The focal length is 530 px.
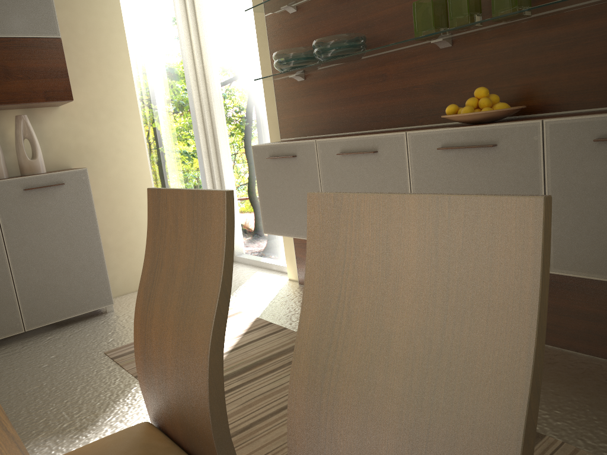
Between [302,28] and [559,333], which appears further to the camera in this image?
[302,28]

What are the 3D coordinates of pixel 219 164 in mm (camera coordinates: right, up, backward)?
(-736, 545, -4577)

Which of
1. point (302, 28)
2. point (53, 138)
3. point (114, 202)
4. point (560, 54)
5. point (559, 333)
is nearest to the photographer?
point (560, 54)

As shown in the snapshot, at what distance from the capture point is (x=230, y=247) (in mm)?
974

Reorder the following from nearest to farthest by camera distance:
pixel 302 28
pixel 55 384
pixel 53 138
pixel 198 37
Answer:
pixel 55 384 → pixel 302 28 → pixel 53 138 → pixel 198 37

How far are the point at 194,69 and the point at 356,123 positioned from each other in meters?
2.01

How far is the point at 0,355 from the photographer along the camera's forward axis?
312 centimetres

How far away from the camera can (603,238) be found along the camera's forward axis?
70.4 inches

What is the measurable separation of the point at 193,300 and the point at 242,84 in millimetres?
3314

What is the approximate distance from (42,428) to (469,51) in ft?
8.18

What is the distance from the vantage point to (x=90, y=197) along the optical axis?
140 inches

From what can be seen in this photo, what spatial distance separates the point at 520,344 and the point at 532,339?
0.01 metres

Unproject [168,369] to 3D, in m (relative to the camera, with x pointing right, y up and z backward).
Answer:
(-0.28, -0.30, -1.10)

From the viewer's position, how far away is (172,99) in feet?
14.3

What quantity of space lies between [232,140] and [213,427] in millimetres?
3578

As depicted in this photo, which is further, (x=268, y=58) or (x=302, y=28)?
(x=268, y=58)

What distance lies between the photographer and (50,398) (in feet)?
8.18

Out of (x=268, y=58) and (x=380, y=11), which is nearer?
(x=380, y=11)

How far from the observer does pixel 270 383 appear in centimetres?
237

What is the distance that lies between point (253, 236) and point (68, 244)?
148cm

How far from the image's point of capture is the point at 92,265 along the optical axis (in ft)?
11.8

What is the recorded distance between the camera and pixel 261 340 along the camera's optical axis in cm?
286

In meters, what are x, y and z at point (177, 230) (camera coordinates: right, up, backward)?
(-0.27, -0.01, -1.12)
